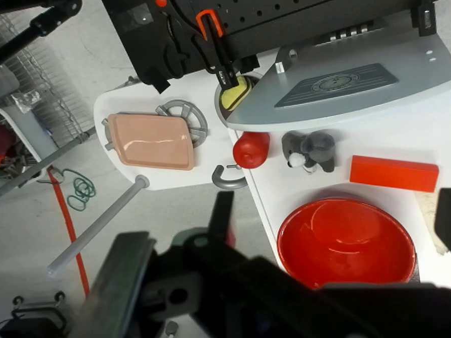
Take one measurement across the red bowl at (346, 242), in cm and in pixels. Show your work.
Actual size ≈ 15.4 cm
Edge pixels: (277, 246), (410, 237)
Size in the image = √((410 - 277)² + (246 - 237)²) = 133 px
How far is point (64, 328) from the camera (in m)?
2.440
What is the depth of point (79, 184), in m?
1.816
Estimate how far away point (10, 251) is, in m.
2.259
